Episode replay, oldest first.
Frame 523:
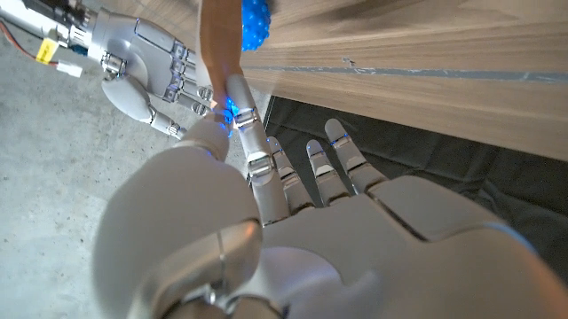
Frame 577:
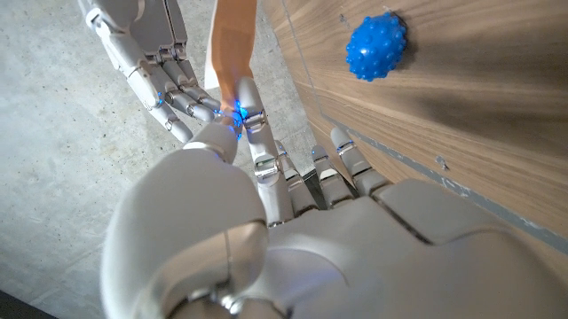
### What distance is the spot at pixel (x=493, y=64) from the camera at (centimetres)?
Approx. 15.3cm.

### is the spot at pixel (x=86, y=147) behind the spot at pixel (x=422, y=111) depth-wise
Yes.

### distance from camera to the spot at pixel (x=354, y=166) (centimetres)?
Approx. 13.6cm.

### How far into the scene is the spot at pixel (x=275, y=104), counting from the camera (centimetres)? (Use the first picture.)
Approx. 92.1cm.

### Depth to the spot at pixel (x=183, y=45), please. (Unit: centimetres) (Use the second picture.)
Approx. 26.2cm.

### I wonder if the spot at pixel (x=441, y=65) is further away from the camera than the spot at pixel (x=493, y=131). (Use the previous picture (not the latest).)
No.

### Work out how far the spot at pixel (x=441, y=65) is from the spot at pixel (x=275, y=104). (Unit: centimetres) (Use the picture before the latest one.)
Approx. 74.8cm.

